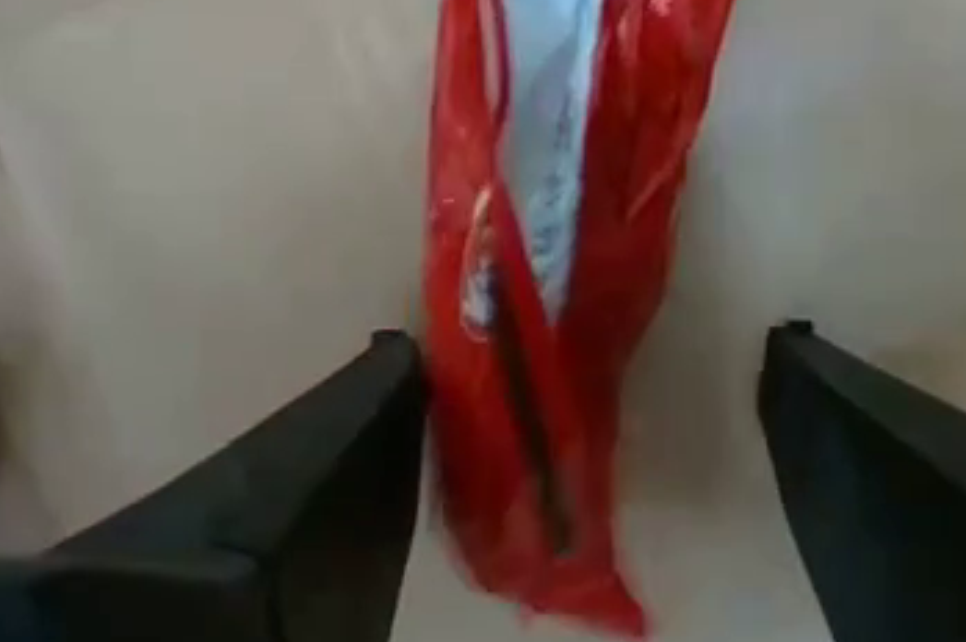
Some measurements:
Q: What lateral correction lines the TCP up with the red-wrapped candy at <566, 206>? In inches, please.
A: Left: 0.2 inches
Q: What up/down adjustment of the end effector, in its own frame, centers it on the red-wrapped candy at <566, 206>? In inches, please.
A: Up: 1.0 inches
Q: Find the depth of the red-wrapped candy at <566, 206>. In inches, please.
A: 3.6 inches
